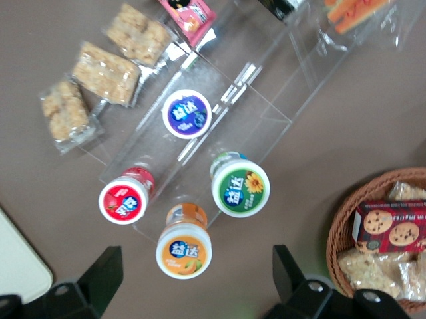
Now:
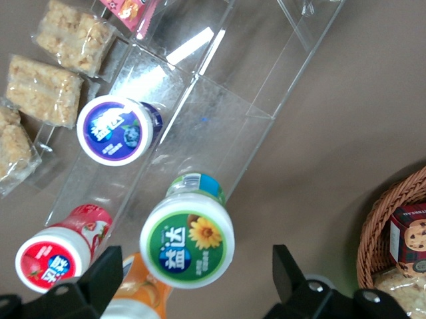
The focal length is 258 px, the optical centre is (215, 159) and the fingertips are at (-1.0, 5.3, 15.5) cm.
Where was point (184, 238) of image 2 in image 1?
[241, 184]
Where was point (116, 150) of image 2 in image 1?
[188, 128]
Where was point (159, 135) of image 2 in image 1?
[213, 121]
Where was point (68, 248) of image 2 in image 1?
[139, 191]
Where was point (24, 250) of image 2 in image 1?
[108, 190]
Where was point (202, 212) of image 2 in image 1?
[255, 170]
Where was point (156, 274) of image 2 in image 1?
[220, 206]
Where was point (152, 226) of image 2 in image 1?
[224, 175]
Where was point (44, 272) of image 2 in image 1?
[119, 207]
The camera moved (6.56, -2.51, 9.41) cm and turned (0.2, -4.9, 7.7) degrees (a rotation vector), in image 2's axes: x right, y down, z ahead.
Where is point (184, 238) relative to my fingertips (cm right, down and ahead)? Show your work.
In image 1: (241, 184)
Lens distortion: small
With the camera's turn undone = (241, 184) rotated by (-0.2, 4.9, -7.7) degrees = (267, 180)
Disparity in x = 267 - 184 = 83 px
Pixels from centre = 267 - 215 = 52 px
Depth = (focal length · move right - pixels from centre · move ahead) / disparity = (258 · 6.56 - 52 · 9.41) / 83 = (1692.48 - 489.32) / 83 = 1203.16 / 83 = 14.5 cm
Right of the camera = (x - centre x) · depth / focal length = (184 - 215) · 14.5 / 258 = -1.7 cm
Down from the camera = (y - centre y) · depth / focal length = (238 - 159) · 14.5 / 258 = 4.4 cm
From the fingertips = (right, down, depth) - fingertips = (-1.7, 4.4, 14.5) - (-1.0, 5.3, 15.5) = (-0.7, -0.9, -1.0) cm
Between the fingers? maybe
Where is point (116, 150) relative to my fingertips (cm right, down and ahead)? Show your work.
In image 1: (188, 128)
Lens distortion: small
With the camera's turn undone = (188, 128) rotated by (-0.2, 4.9, -7.7) degrees = (206, 131)
Disparity in x = 206 - 116 = 90 px
Pixels from centre = 206 - 215 = -9 px
Depth = (focal length · move right - pixels from centre · move ahead) / disparity = (258 · 6.56 - (-9) · 9.41) / 90 = (1692.48 - (-84.69)) / 90 = 1777.17 / 90 = 19.7 cm
Right of the camera = (x - centre x) · depth / focal length = (116 - 215) · 19.7 / 258 = -7.6 cm
Down from the camera = (y - centre y) · depth / focal length = (150 - 159) · 19.7 / 258 = -0.7 cm
From the fingertips = (right, down, depth) - fingertips = (-7.6, -0.7, 19.7) - (-1.0, 5.3, 15.5) = (-6.6, -6.0, 4.2) cm
Between the fingers? no
